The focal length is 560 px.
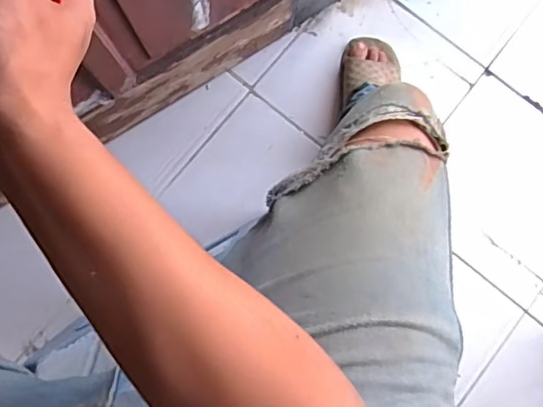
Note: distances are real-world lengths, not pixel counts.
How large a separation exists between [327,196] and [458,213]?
0.626 m

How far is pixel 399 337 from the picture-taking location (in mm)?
374

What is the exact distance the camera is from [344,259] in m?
0.403

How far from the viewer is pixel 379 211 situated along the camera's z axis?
1.372 feet

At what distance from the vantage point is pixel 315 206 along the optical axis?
43.4 centimetres

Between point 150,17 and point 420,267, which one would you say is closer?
point 420,267

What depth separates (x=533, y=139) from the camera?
975 mm

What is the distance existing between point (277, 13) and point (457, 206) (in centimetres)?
46.5

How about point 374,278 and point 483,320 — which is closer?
point 374,278

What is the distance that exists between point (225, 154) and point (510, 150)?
50.8cm

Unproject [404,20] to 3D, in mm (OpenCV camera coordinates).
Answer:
(244, -335, 991)

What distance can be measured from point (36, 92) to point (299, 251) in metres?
0.222

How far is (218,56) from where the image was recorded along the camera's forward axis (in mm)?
863

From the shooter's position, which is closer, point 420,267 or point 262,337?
point 262,337

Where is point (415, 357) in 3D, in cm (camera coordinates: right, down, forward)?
(9.5, 10.1, 37.8)

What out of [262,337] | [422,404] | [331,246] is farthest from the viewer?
[331,246]

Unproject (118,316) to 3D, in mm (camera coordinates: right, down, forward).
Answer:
(-72, 53, 270)

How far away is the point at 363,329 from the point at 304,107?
0.643 m

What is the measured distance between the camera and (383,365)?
1.197 ft

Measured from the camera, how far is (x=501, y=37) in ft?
3.264

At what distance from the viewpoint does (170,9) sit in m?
0.657

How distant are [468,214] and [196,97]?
0.522 m

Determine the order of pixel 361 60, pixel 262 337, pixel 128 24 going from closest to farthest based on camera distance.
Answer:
1. pixel 262 337
2. pixel 128 24
3. pixel 361 60
